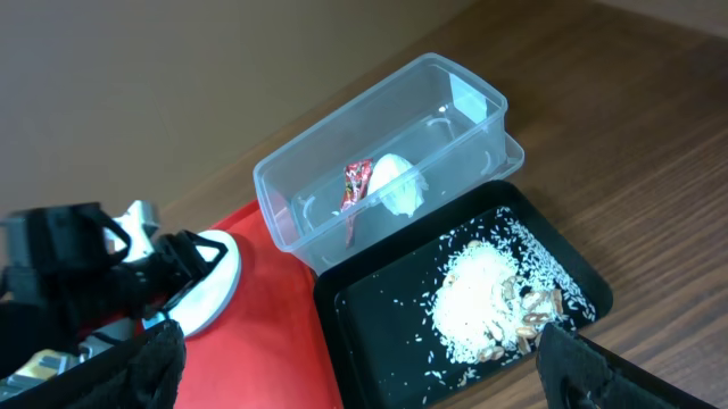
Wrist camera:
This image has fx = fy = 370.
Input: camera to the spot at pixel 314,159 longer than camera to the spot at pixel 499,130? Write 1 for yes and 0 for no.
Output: 1
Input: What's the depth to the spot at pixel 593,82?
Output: Depth: 514 mm.
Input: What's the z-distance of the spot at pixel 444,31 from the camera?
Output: The depth is 737 mm.
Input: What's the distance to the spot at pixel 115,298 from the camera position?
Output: It's roughly 350 mm from the lens.
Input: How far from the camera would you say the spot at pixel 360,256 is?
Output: It's roughly 456 mm from the lens.
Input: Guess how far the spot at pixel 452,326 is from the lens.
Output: Looks like 392 mm.
